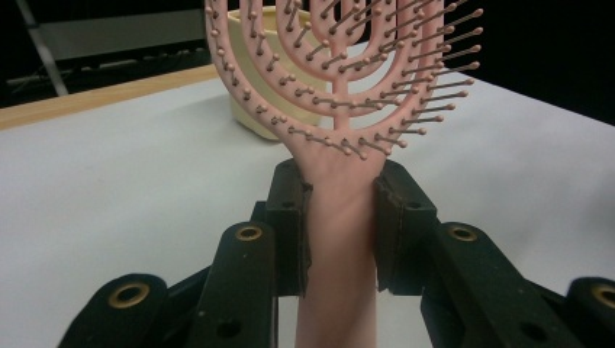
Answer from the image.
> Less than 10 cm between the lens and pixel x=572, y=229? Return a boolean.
False
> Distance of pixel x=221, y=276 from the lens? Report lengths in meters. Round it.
About 0.06 m
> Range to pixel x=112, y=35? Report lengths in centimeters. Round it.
About 146 cm
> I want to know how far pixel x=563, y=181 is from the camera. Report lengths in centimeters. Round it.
About 31 cm
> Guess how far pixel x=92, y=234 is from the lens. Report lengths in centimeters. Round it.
About 22 cm
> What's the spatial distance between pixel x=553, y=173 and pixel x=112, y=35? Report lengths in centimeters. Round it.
About 175 cm
